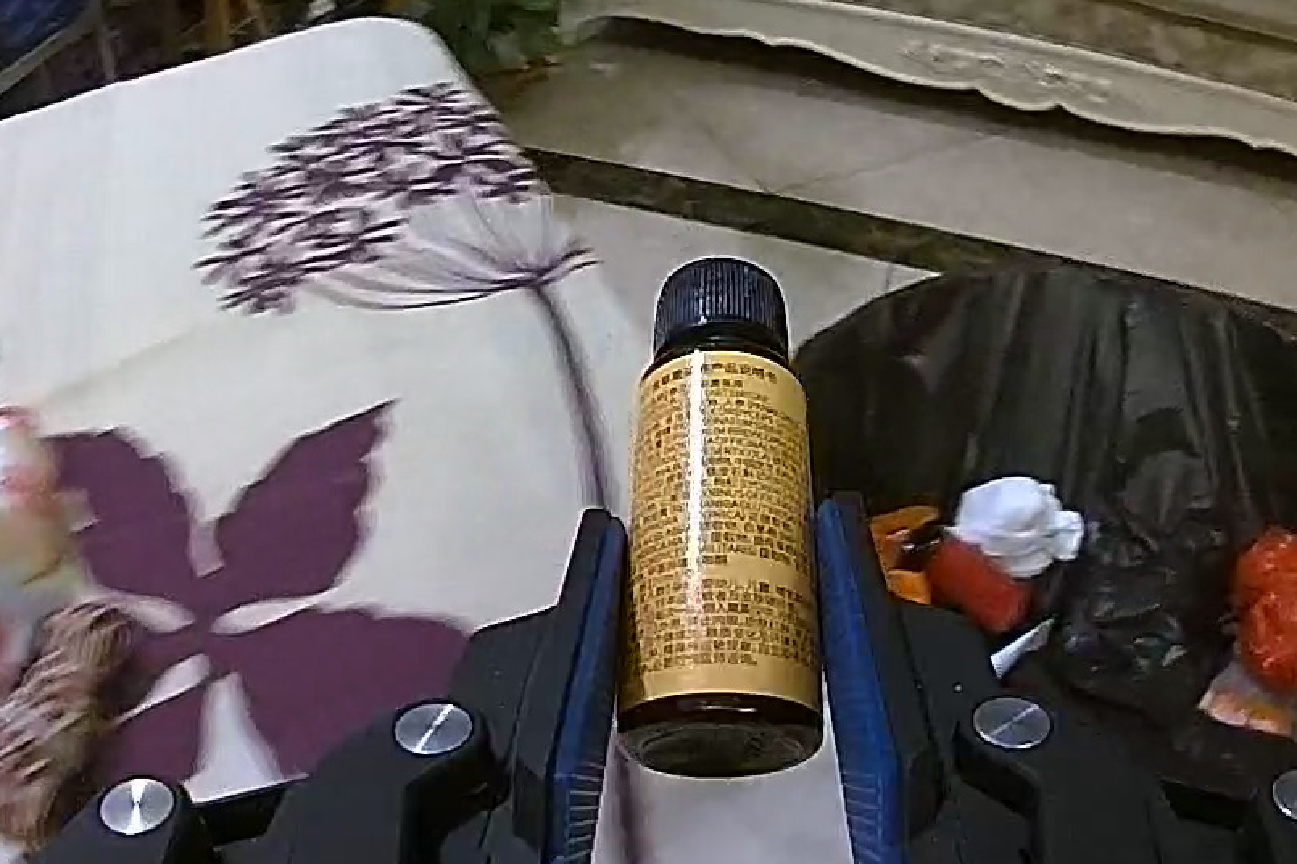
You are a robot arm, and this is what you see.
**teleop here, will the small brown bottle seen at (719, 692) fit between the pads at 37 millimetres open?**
Yes.

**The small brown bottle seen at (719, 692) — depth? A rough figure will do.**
Close to 96 millimetres.

